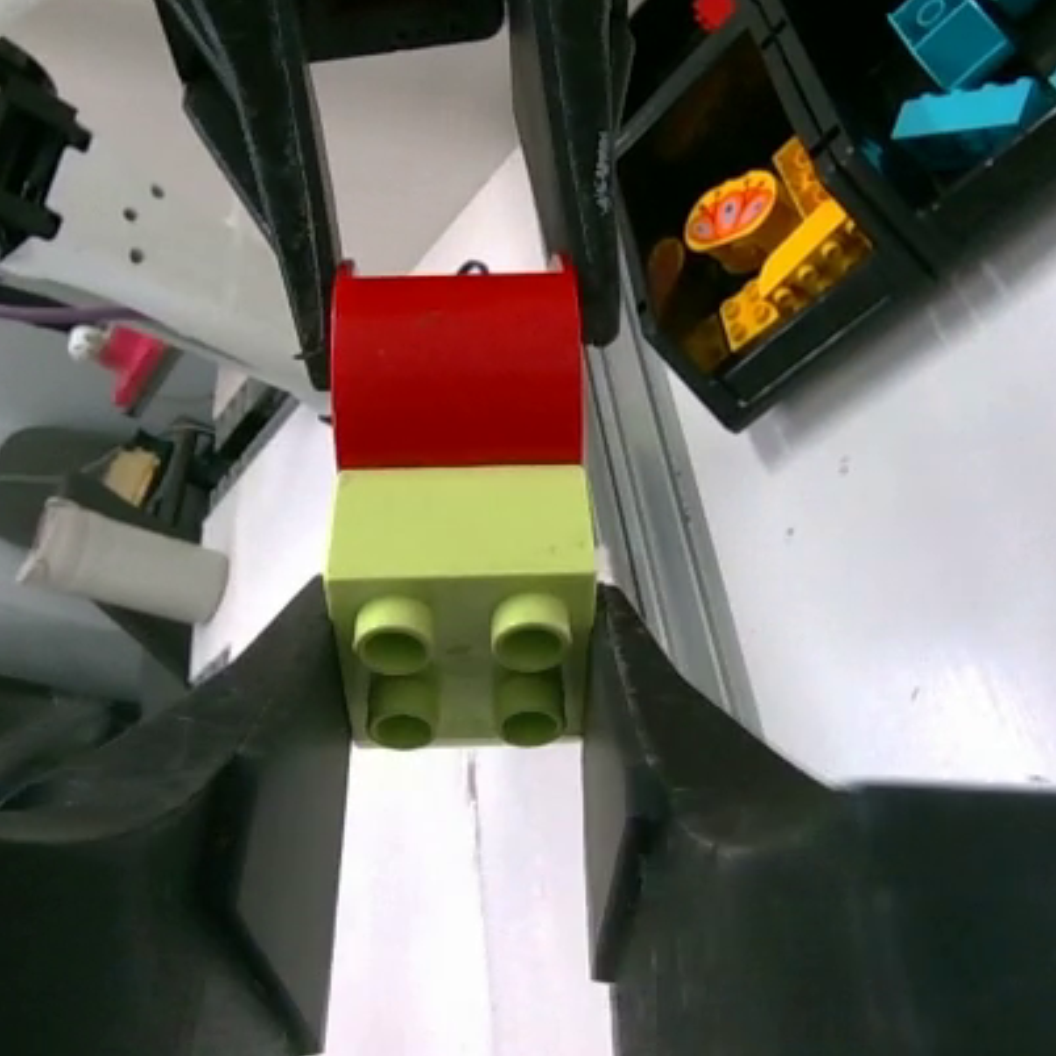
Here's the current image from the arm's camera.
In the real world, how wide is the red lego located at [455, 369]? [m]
around 0.031 metres
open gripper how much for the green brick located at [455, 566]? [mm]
around 31 millimetres
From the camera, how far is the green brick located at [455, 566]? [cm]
around 11.9 centimetres
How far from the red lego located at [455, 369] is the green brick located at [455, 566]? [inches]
around 1.0 inches
